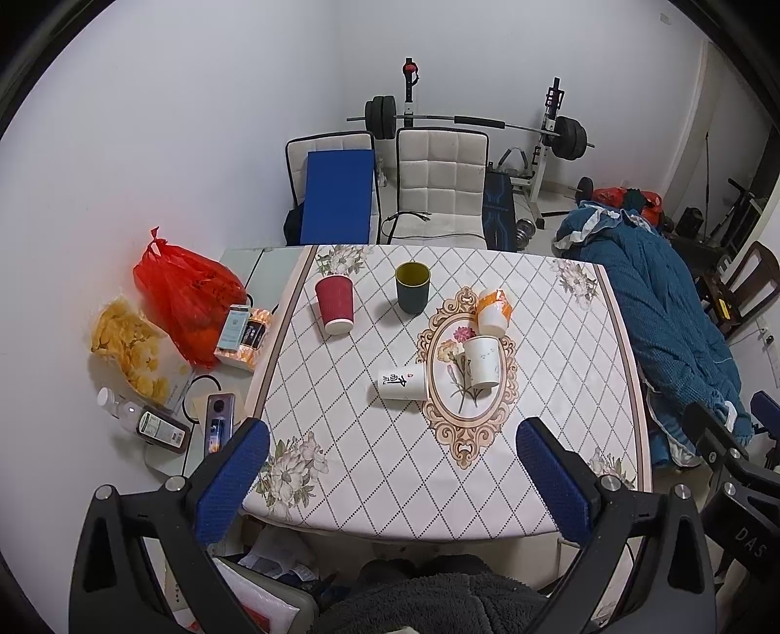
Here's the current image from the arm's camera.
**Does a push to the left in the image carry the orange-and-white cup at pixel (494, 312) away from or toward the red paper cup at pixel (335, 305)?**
Toward

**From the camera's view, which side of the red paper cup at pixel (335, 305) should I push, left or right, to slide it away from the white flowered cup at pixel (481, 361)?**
Right

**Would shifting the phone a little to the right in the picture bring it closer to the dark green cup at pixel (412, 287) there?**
Yes

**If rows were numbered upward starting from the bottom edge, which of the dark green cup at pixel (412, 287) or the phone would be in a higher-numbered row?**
The dark green cup

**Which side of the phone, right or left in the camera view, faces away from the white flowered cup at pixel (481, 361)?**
Left

